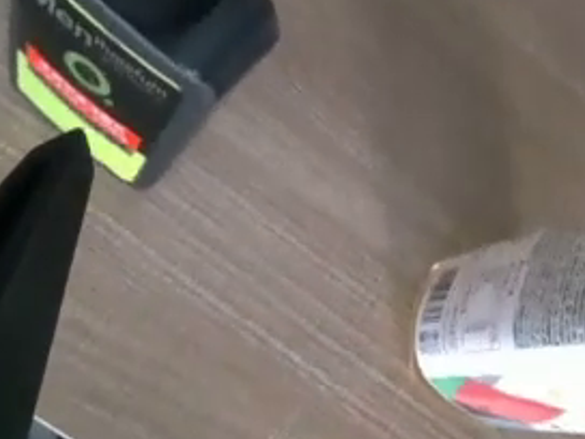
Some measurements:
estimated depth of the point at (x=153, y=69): 164 mm
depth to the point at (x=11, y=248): 86 mm
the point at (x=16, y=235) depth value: 88 mm
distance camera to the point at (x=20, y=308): 86 mm
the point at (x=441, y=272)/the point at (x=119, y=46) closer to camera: The point at (x=119, y=46)
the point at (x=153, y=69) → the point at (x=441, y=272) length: 143 mm
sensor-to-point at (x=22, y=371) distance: 88 mm
